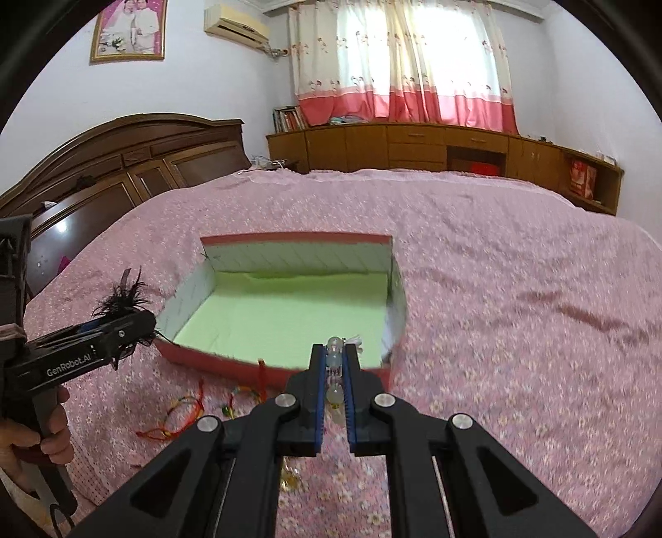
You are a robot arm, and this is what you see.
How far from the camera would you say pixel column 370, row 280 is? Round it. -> Roughly 0.32 m.
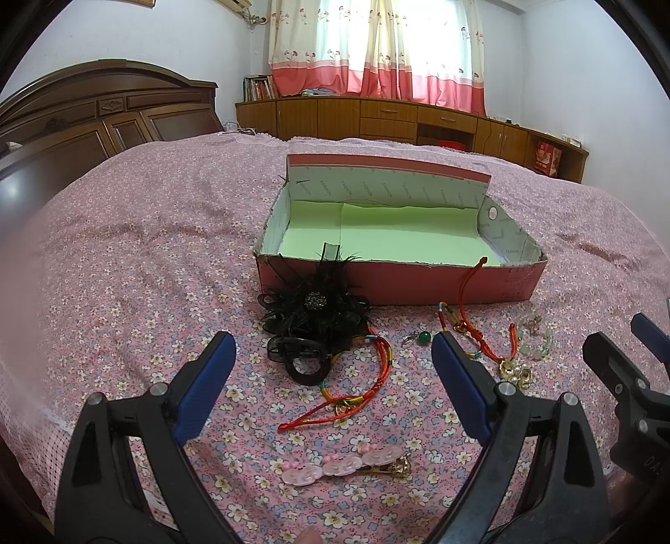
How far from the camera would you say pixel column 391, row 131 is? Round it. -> Roughly 2.03 m.
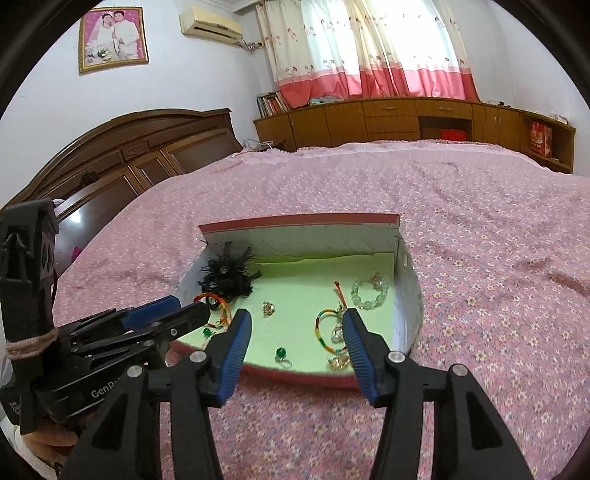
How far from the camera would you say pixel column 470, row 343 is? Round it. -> Roughly 0.16 m.
